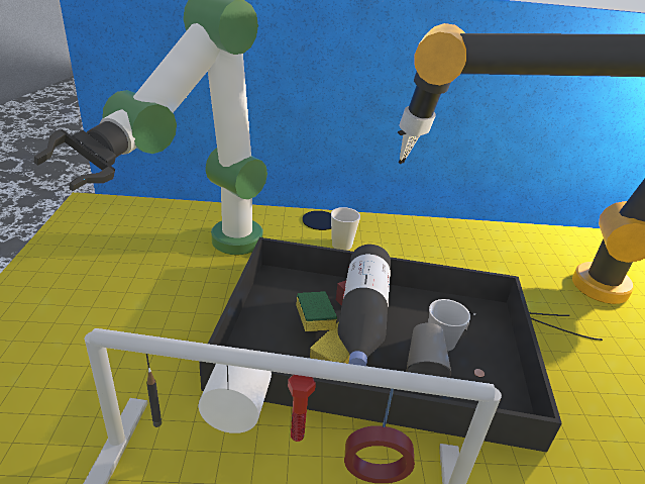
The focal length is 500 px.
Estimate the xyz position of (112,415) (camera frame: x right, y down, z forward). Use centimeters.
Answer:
(-30.9, 25.5, 74.4)

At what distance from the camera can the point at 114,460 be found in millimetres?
760

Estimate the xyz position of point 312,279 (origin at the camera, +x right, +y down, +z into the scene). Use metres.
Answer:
(-0.024, 0.088, 1.186)

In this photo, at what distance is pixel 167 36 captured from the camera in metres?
1.367

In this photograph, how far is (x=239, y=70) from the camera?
1026 millimetres

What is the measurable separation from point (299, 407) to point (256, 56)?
104.4 centimetres

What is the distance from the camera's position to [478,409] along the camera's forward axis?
656 millimetres

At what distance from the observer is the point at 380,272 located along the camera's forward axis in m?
1.007

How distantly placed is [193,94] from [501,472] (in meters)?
1.217

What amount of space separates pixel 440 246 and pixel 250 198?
20.83 inches

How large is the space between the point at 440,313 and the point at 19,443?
0.777m

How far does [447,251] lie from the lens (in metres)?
1.341

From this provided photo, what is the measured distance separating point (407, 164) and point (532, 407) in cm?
86.1

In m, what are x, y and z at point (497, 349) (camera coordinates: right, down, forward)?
(0.360, 0.221, 1.038)

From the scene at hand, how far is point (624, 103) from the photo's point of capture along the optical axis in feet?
4.818

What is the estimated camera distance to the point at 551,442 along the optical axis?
32.66 inches

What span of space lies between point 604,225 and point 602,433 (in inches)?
19.77

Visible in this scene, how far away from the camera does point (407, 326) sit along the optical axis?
1.073 meters
